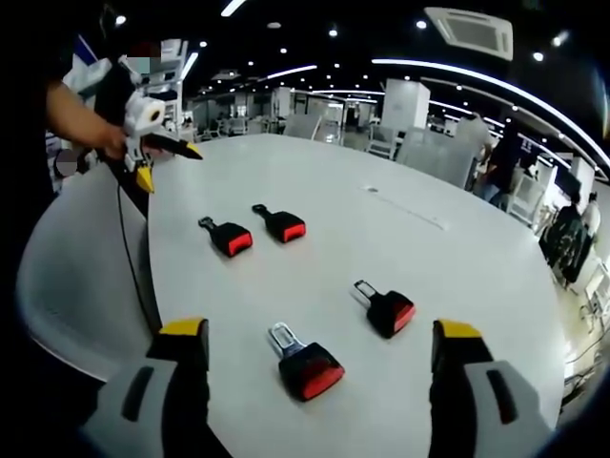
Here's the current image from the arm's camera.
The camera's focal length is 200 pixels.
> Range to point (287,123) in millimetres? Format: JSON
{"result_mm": 1781}
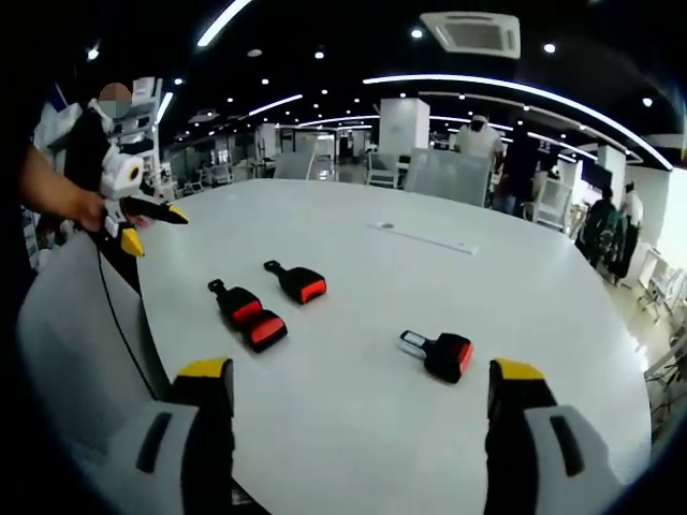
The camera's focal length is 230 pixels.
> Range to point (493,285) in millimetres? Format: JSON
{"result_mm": 376}
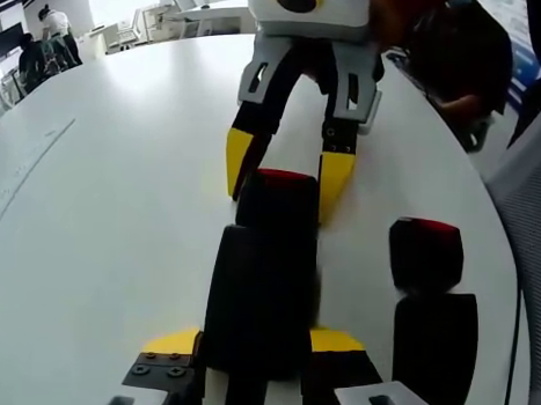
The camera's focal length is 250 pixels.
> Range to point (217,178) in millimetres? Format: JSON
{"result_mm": 199}
